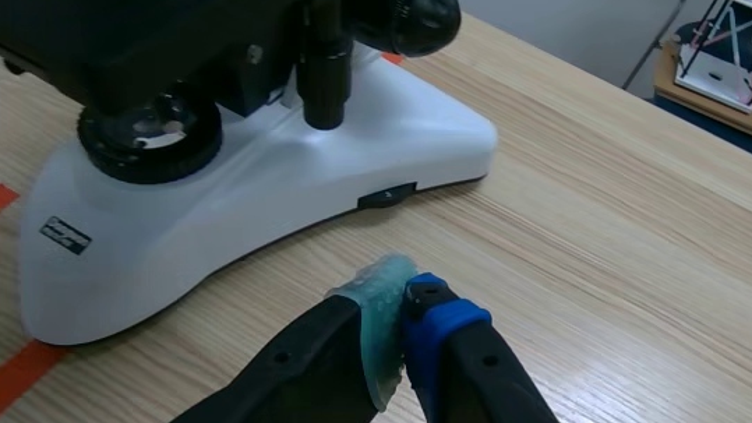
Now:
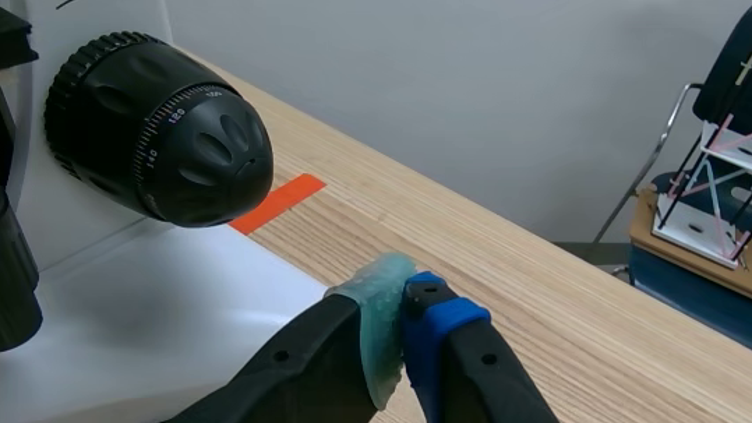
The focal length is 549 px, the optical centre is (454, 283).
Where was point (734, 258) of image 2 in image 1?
[749, 103]
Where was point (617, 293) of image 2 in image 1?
[655, 116]
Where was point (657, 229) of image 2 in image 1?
[680, 78]
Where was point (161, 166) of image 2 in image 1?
[410, 17]
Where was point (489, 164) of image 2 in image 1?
[517, 21]
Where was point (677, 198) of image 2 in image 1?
[699, 48]
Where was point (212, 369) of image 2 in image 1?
[411, 155]
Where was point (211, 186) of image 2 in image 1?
[436, 28]
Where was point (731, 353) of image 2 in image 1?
[740, 157]
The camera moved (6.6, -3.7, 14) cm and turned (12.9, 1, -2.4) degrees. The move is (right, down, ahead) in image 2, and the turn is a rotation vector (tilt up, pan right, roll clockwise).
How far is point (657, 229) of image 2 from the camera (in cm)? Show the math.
Match in image 1: (680, 78)
Lens distortion: small
With the camera's turn undone = (680, 78) rotated by (-12.9, -1, 2.4) degrees = (663, 220)
Shift in y = 220 − 229 = -9 px, too small to triangulate
Estimated depth ≈ 98.7 cm
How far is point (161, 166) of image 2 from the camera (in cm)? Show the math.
Match in image 1: (410, 17)
Lens distortion: small
With the camera's turn undone = (410, 17) rotated by (-12.9, -1, 2.4) degrees = (412, 155)
Shift in x = 412 − 161 = 251 px
Pixels from centre = 412 − 454 = -42 px
Depth = (focal length × move right − pixels from centre × move ahead) ÷ shift = (549 × 6.6 − (-42) × 14) ÷ 251 = (3623.4 − (-588)) ÷ 251 = 4211.4 ÷ 251 = 16.8 cm
